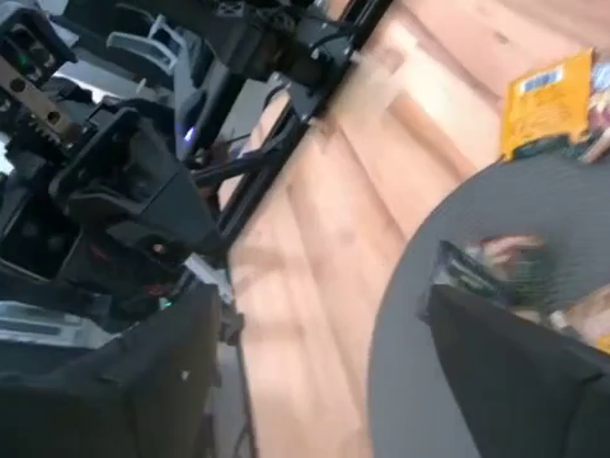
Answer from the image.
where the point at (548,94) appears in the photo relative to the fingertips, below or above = Above
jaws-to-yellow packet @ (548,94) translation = Right: 185 mm, up: 44 mm and forward: 229 mm
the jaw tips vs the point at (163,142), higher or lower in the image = Lower
